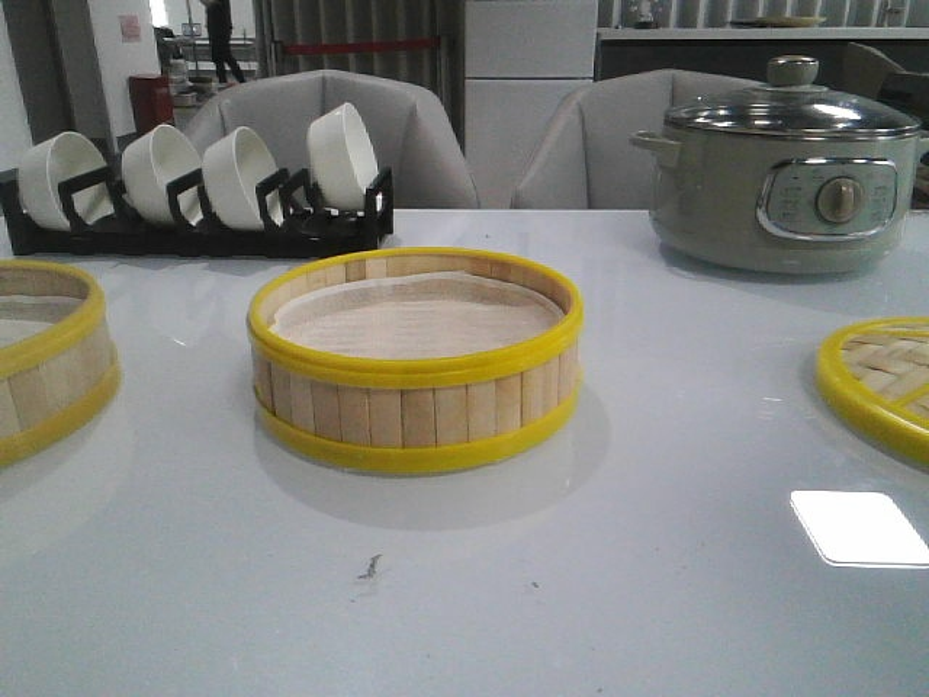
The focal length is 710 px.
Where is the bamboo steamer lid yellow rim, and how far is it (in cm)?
(839, 389), 45.5 cm
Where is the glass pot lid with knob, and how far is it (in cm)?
(794, 100), 70.1 cm
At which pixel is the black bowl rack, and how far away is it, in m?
(92, 211), 0.852 m
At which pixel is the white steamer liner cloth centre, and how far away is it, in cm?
(391, 317), 54.3 cm
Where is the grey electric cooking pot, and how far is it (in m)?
(790, 176), 0.631 m
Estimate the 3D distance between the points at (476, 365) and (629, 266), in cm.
41.9
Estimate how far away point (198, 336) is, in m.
0.59
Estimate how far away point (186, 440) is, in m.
0.44
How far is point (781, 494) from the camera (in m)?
0.39
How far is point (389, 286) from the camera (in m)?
0.57
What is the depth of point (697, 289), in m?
0.69
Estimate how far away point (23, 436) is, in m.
0.41
